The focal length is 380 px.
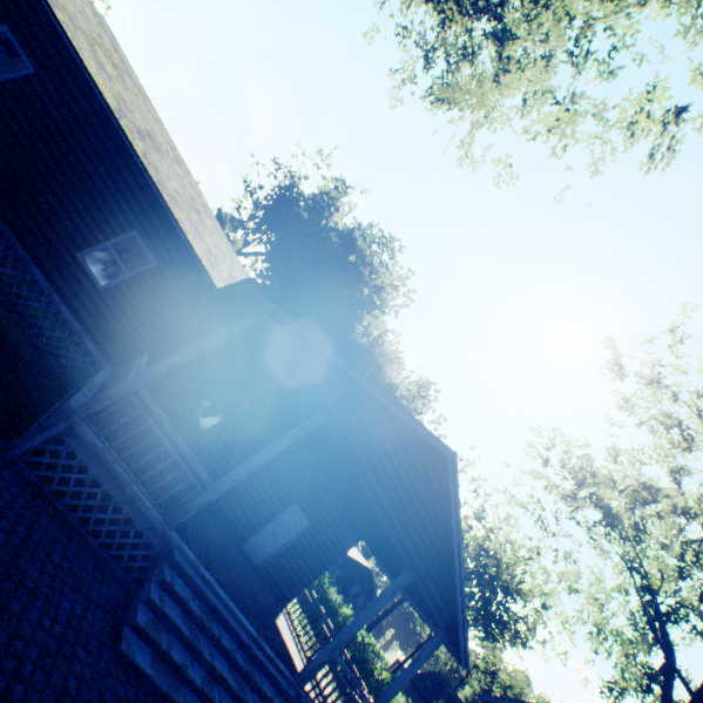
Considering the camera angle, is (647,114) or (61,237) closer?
(61,237)

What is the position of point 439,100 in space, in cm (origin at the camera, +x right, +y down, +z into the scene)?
(363, -1030, 1536)

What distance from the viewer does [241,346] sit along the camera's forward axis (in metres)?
12.0

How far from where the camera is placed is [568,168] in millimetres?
12520

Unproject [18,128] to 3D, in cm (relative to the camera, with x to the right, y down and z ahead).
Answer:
(-799, -534, 912)

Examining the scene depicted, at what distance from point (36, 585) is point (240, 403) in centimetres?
1749

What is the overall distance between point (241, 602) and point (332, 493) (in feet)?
18.8

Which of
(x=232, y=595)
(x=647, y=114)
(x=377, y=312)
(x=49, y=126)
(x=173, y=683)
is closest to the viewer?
(x=173, y=683)

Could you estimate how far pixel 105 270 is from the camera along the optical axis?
1850cm

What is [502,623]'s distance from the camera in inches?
1723

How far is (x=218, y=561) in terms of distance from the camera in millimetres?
8888

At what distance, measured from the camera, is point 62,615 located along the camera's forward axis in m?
4.83

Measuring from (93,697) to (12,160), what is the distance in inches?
436

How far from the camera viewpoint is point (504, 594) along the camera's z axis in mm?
47995

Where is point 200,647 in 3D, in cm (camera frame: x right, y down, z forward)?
(-254, 497, 635)

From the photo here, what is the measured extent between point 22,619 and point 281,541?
9783 mm

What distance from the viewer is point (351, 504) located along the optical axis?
11607 mm

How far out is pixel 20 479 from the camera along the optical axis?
5.73 metres

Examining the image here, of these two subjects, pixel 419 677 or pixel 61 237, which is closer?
pixel 61 237

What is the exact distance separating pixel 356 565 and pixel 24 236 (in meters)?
45.5

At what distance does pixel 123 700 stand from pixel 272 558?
28.4ft

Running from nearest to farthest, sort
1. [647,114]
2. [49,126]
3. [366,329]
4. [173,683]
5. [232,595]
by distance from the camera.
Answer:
[173,683]
[232,595]
[49,126]
[647,114]
[366,329]
